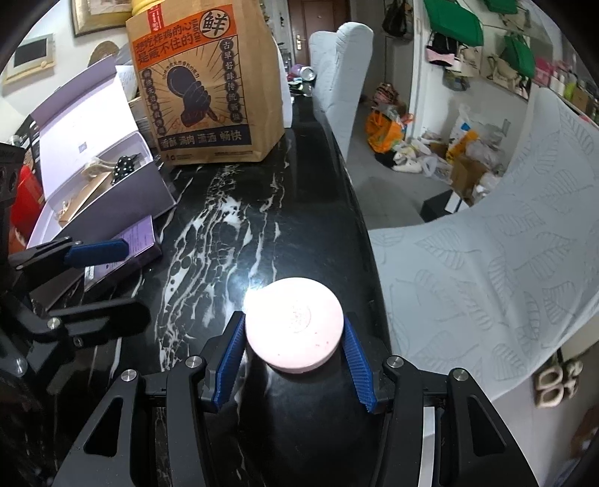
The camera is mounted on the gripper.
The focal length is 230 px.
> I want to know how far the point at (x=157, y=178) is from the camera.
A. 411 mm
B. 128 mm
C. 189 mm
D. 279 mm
C.
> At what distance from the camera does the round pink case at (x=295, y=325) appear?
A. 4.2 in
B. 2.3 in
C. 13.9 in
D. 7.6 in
A.
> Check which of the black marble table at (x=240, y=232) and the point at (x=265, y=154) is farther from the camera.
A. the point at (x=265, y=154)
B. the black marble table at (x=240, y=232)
A.
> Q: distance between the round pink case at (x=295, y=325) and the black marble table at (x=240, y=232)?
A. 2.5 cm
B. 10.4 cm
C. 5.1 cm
B.
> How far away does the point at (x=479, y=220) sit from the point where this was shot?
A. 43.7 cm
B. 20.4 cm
A.
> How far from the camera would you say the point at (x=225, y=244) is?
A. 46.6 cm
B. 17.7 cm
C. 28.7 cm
B.
